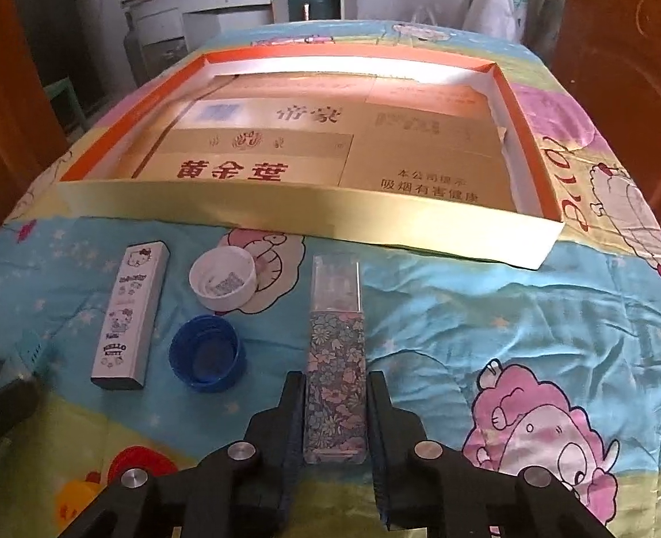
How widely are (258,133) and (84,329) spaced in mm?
170

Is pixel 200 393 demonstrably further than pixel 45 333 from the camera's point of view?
No

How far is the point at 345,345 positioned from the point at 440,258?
70mm

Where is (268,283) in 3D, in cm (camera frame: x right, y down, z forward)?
(-2.8, 0.6, 16.1)

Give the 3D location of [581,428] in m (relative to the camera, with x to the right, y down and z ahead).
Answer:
(0.102, 0.063, 0.107)

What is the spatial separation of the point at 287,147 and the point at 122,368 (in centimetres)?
16.7

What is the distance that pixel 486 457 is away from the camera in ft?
0.349

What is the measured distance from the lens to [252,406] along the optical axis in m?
0.125

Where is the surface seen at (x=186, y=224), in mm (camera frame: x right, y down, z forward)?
(-81, -25, 188)

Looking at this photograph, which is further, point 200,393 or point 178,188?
point 178,188

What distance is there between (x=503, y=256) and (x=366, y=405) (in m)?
0.100

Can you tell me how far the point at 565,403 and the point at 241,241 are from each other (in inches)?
6.62

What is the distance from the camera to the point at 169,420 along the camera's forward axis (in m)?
0.122

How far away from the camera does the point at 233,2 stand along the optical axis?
129.4 centimetres

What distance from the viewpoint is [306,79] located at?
0.997 feet

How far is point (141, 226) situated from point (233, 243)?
69 mm

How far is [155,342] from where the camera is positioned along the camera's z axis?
0.145 m

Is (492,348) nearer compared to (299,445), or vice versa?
(299,445)

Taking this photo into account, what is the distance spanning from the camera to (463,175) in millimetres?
202

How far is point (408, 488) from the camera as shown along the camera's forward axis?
0.068 metres

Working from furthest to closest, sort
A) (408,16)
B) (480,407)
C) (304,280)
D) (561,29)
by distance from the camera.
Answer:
(408,16) > (561,29) > (304,280) > (480,407)

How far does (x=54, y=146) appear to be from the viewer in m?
0.274

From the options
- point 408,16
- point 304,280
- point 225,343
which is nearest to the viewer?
point 225,343
